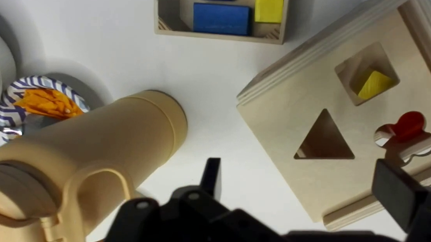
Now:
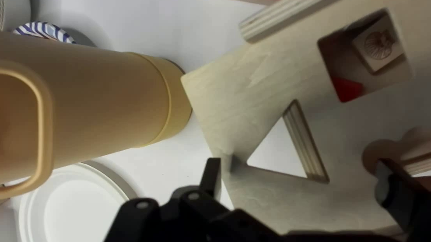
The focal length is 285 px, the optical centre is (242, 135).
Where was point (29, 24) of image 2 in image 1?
[24, 79]
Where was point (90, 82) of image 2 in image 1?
[127, 144]
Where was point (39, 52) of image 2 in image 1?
[92, 135]
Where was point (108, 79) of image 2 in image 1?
[135, 134]
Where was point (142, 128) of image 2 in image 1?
[160, 159]
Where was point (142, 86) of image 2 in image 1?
[155, 128]
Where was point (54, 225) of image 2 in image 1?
hidden
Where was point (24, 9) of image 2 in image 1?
[10, 63]
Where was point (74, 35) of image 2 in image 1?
[64, 78]
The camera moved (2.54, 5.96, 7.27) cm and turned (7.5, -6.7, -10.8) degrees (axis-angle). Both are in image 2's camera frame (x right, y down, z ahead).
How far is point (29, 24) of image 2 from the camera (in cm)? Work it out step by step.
Same point in image 1: (24, 79)
Lens distortion: small
Without the rotation = (24, 79) rotated by (-7.5, 6.7, 10.8) degrees = (86, 87)
Disparity in y = 87 - 24 = 63 px
Pixels from centre = 87 - 135 = -48 px
Depth = (focal length · move down - pixels from centre · move ahead) / disparity = (285 · 5.96 - (-48) · 7.27) / 63 = (1698.6 - (-348.96)) / 63 = 2047.56 / 63 = 32.5 cm
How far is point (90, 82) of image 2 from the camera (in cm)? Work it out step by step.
Same point in image 1: (127, 144)
Lens distortion: small
Without the rotation = (127, 144) rotated by (-7.5, 6.7, 10.8) degrees = (160, 162)
Disparity in y = 162 - 82 = 80 px
Pixels from centre = 162 - 135 = 27 px
Depth = (focal length · move down - pixels from centre · move ahead) / disparity = (285 · 5.96 - 27 · 7.27) / 80 = (1698.6 - 196.29) / 80 = 1502.31 / 80 = 18.8 cm
